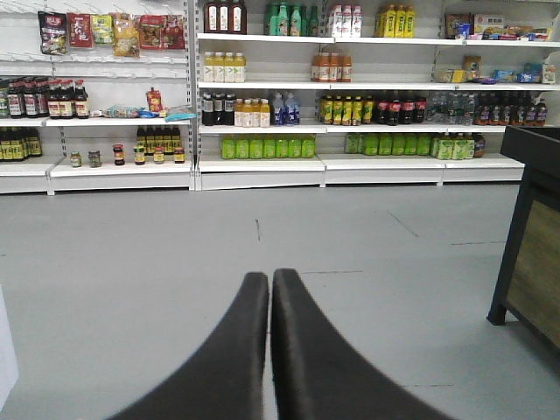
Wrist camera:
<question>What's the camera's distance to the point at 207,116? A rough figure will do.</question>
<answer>The picture puts the point at 207,116 at a depth of 10 ft.</answer>
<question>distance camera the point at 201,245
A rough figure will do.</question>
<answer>Looking through the camera, the point at 201,245 is about 7 ft away.</answer>
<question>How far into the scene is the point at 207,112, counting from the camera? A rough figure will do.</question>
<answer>Judging by eye, the point at 207,112 is 10 ft from the camera.</answer>
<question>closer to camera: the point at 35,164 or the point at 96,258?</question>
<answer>The nearer to the camera, of the point at 35,164 and the point at 96,258, is the point at 96,258.</answer>
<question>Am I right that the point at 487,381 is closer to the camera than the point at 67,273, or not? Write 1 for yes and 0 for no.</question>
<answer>1</answer>
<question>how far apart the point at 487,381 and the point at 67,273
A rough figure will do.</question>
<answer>The direct distance between the point at 487,381 and the point at 67,273 works out to 5 ft.</answer>
